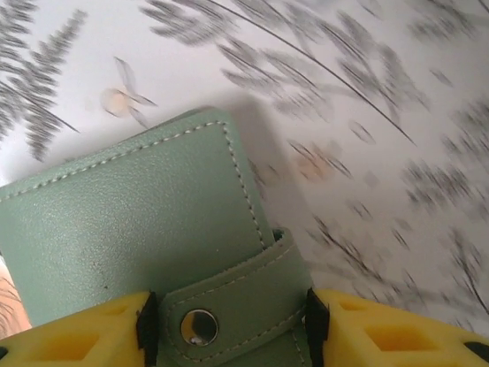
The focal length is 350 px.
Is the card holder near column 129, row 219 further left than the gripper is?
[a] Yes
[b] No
a
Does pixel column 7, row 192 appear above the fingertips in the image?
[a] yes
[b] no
a
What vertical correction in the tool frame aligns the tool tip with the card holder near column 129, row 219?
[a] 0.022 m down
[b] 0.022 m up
b
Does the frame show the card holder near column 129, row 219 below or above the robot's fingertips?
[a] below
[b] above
b
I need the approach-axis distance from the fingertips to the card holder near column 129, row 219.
0.009 m
